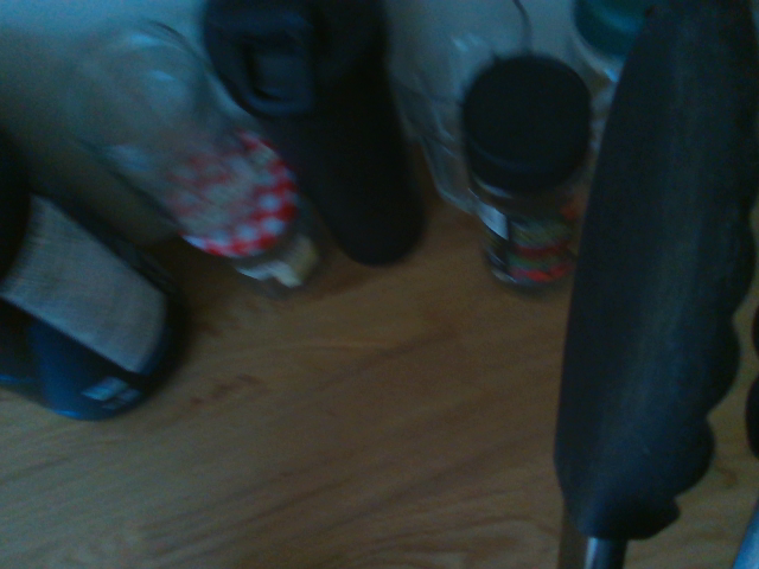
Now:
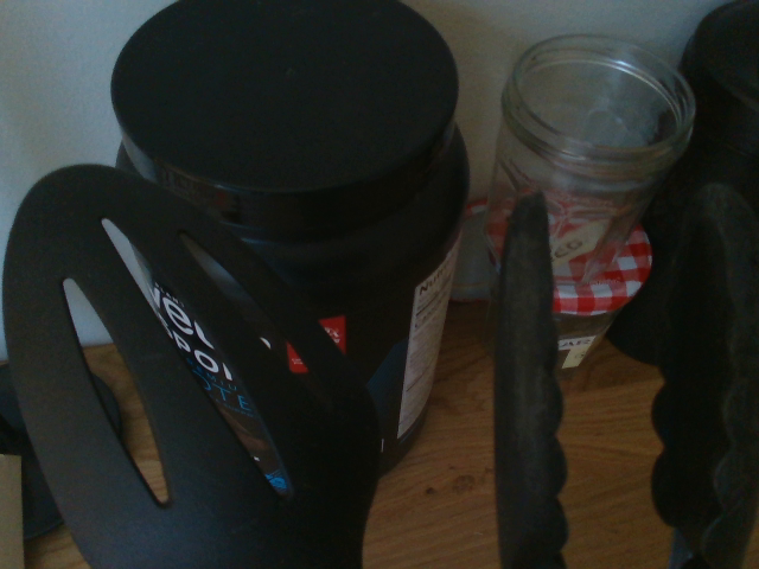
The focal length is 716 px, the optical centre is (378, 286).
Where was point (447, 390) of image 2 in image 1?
[214, 319]
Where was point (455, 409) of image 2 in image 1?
[218, 333]
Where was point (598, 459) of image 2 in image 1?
[324, 355]
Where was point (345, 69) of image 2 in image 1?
out of view
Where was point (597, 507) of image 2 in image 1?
[317, 394]
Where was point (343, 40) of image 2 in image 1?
out of view
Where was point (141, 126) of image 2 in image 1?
out of view
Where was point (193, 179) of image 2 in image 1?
out of view
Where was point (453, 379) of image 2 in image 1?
[219, 309]
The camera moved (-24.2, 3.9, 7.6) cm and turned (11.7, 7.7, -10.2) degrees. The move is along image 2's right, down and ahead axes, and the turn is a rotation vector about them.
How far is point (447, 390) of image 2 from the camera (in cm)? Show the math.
In image 1: (214, 319)
Lens distortion: small
Without the rotation = (214, 319) rotated by (-11.7, -7.7, 10.2) degrees = (86, 432)
Shift in x = 86 - 447 = -361 px
Pixels from centre = 86 - 378 = -292 px
Depth = (focal length · move right - pixels from centre · move ahead) / shift = (716 · (-24.2) - (-292) · 7.6) / (-361) = (-17327.2 - (-2219.2)) / (-361) = -15108 / (-361) = 41.9 cm
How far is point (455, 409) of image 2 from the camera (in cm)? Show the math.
In image 1: (218, 333)
Lens distortion: small
Without the rotation = (218, 333) rotated by (-11.7, -7.7, 10.2) degrees = (87, 448)
Shift in x = 87 - 455 = -368 px
Pixels from centre = 87 - 378 = -291 px
Depth = (focal length · move right - pixels from centre · move ahead) / shift = (716 · (-24.2) - (-291) · 7.6) / (-368) = (-17327.2 - (-2211.6)) / (-368) = -15115.6 / (-368) = 41.1 cm
